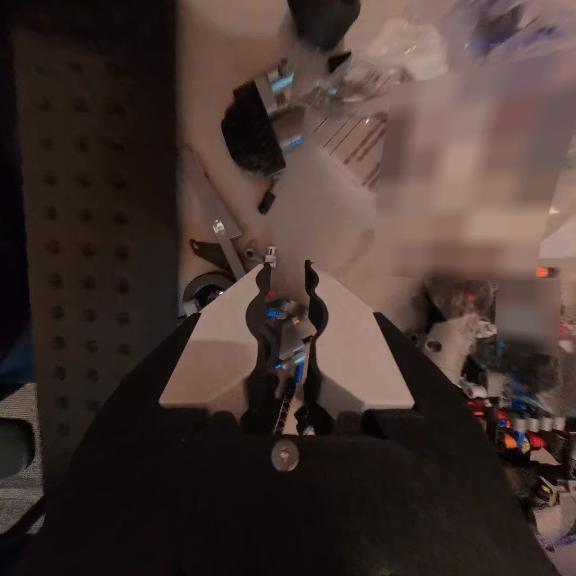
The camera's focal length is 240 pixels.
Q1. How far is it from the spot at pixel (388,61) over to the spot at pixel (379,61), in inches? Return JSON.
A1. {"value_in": 0.2}

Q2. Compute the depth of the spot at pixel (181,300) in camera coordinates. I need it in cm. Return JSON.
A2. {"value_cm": 18.4}

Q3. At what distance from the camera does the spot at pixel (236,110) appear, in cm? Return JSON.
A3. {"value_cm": 16.1}

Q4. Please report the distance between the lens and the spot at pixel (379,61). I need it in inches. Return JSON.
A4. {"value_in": 5.0}

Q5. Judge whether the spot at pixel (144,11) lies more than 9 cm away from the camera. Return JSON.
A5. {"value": true}

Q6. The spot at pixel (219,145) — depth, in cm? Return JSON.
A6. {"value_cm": 17.3}

